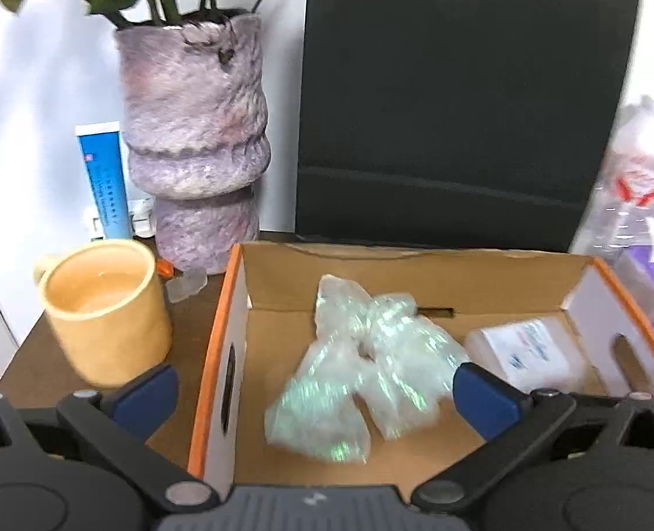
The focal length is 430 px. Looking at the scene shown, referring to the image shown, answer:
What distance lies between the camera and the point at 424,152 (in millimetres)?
320

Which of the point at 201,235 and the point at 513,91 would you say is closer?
the point at 513,91

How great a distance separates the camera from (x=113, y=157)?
36.9 centimetres

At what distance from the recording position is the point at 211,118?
316 mm

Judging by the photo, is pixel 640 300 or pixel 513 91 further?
pixel 640 300

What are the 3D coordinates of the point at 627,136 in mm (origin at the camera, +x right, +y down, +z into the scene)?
(331, -140, 376)

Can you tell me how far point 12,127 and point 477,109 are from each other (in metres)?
0.558

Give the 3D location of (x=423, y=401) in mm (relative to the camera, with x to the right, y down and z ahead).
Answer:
(64, 90, 275)

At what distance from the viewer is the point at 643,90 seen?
36.8 centimetres

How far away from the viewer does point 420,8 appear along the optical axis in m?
0.257

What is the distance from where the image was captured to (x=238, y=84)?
0.318 metres

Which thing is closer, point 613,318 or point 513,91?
point 513,91

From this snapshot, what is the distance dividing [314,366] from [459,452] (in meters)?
0.122

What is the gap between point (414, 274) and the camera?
360 millimetres

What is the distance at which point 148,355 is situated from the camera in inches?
12.28

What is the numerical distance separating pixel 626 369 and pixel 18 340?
3.248 ft

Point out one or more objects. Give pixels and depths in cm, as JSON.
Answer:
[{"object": "crumpled iridescent plastic bag", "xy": [368, 376], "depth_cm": 27.5}, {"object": "blue tube", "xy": [104, 179], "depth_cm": 37.8}, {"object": "black paper bag", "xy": [460, 92], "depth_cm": 29.0}, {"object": "purple vase", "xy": [194, 145], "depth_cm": 32.2}, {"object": "yellow mug", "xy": [107, 312], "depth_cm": 26.5}, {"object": "white wipes pack", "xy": [524, 353], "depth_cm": 29.6}]

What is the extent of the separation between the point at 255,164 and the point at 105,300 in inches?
6.93
